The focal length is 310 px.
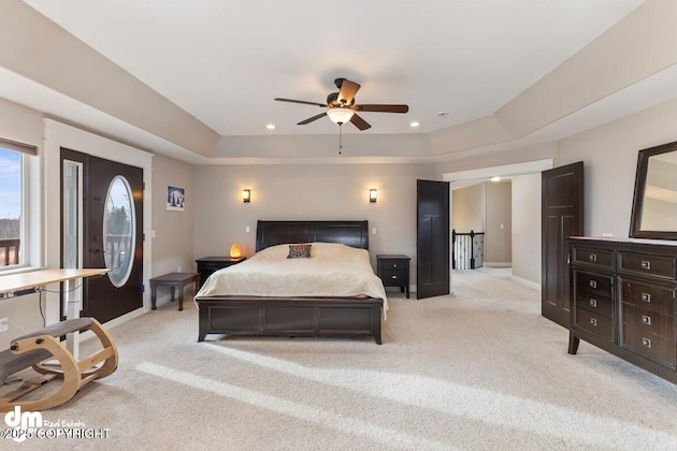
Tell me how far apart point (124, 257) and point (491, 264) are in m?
9.30

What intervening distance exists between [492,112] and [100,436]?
211 inches

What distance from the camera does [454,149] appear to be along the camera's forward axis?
529 centimetres

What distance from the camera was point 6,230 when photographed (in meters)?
3.04

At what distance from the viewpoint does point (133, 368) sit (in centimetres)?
302

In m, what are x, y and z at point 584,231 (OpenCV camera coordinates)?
(3.18, 0.08, 4.07)

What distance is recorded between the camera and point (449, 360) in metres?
3.23

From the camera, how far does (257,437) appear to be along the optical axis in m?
2.10

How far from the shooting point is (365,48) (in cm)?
279

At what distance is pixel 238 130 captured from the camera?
528 cm

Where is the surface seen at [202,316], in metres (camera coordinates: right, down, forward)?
(-1.63, 1.09, 3.75)

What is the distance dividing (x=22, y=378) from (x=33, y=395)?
0.45 m

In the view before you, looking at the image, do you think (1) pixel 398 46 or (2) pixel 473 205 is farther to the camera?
(2) pixel 473 205

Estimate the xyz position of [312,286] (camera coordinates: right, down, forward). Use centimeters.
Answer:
(-31, 72, 373)

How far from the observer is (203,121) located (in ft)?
15.9

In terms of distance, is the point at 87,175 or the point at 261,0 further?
the point at 87,175

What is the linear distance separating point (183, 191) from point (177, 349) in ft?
11.3

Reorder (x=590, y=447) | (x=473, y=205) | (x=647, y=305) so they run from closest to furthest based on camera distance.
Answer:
(x=590, y=447) → (x=647, y=305) → (x=473, y=205)

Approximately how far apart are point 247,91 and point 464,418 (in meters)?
3.89

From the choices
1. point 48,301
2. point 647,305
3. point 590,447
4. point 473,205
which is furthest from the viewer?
point 473,205

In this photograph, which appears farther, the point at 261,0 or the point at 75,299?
the point at 75,299

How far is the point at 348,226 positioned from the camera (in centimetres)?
607

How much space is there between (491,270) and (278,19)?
8703 mm
